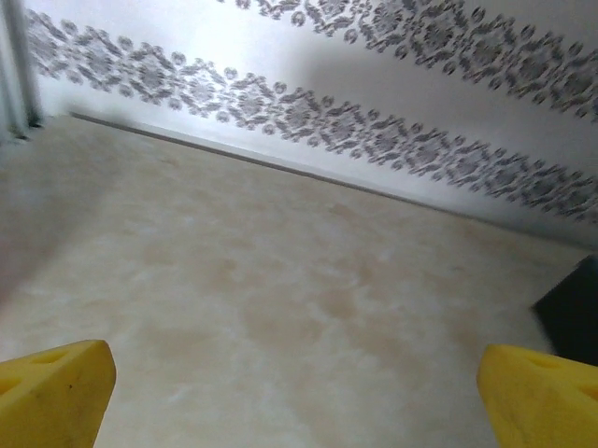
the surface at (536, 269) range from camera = 48.4 centimetres
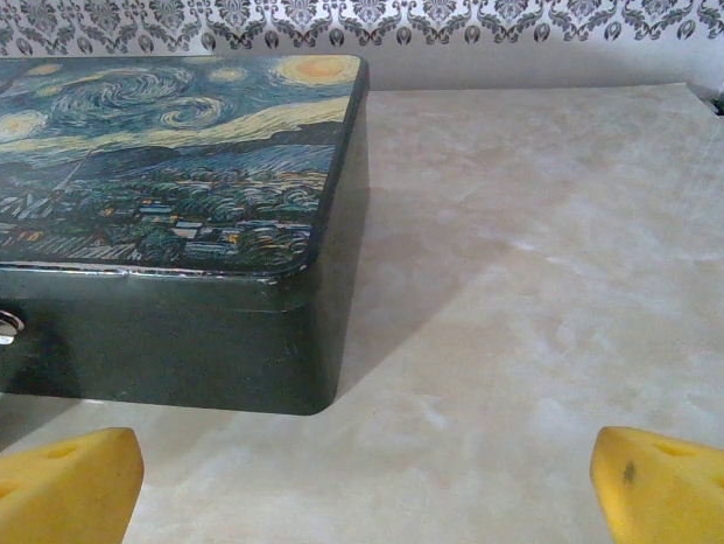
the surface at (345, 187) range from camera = 18.8 centimetres
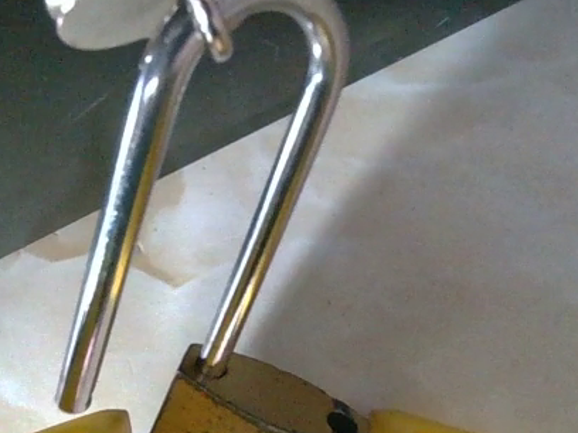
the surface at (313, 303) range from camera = 9.9 centimetres
